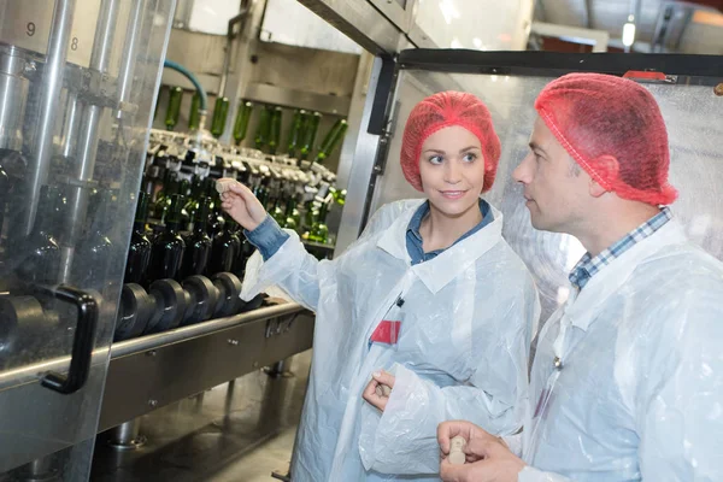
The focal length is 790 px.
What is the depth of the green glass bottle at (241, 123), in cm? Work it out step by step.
Opposite edges: (248, 100), (236, 145)
Real size ≈ 32.6 cm
Apparent size = √((248 − 236)² + (145 − 100)²) = 47 px
Depth = focal length × real size / apparent size = 790 × 32.6 / 47 = 548.0 cm
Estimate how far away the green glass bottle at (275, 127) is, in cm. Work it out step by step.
Opposite edges: (278, 107), (273, 154)
Real size ≈ 32.4 cm
Apparent size = √((278 − 273)² + (154 − 107)²) = 47 px
Depth = focal length × real size / apparent size = 790 × 32.4 / 47 = 544.6 cm
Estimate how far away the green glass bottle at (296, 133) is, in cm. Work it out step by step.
Opposite edges: (301, 109), (290, 157)
Real size ≈ 32.7 cm
Apparent size = √((301 − 290)² + (157 − 109)²) = 49 px
Depth = focal length × real size / apparent size = 790 × 32.7 / 49 = 527.2 cm
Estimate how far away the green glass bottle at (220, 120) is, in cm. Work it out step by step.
Opposite edges: (224, 96), (216, 138)
Real size ≈ 28.3 cm
Apparent size = √((224 − 216)² + (138 − 96)²) = 43 px
Depth = focal length × real size / apparent size = 790 × 28.3 / 43 = 519.9 cm
